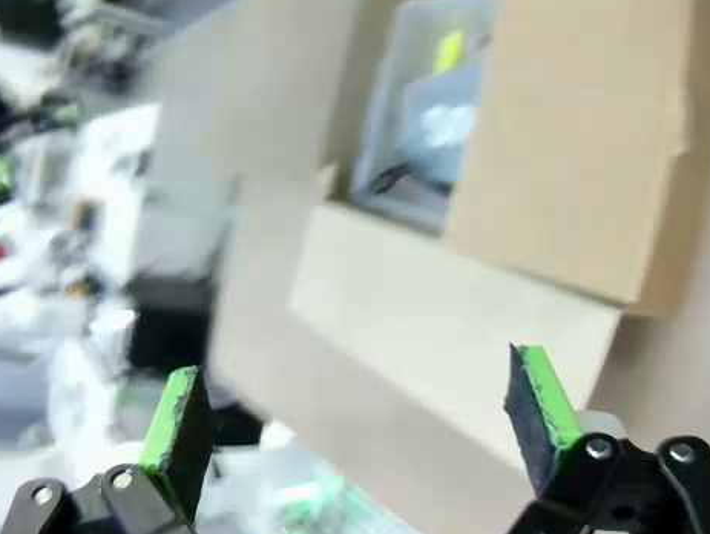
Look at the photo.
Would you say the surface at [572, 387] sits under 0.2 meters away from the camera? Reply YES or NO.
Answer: NO
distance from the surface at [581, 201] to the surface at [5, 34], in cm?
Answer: around 566.7 centimeters
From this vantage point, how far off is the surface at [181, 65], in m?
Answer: around 3.721 meters
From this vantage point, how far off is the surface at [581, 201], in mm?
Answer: around 338 millimeters
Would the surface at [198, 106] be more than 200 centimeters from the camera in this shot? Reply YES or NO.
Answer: YES
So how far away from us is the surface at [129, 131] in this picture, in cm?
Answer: around 177.5 centimeters
